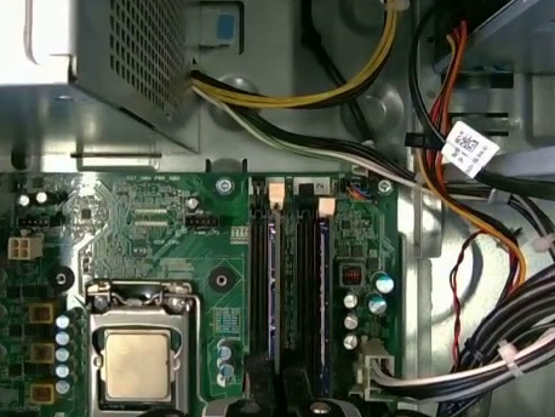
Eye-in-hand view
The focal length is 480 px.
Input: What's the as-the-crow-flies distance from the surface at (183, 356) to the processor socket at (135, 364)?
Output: 0.022 m
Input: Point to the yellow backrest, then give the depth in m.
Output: I don't see the yellow backrest anywhere in the frame.
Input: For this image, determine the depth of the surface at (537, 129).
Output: 0.230 m
